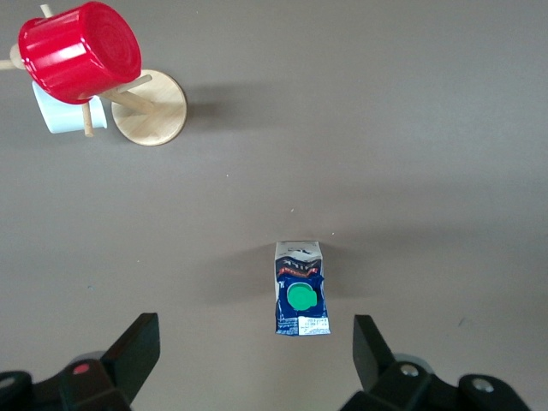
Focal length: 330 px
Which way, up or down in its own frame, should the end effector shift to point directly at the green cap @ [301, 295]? down
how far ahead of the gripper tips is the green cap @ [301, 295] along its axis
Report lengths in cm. 23.4
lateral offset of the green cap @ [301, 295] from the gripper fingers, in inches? 1.6 to the right
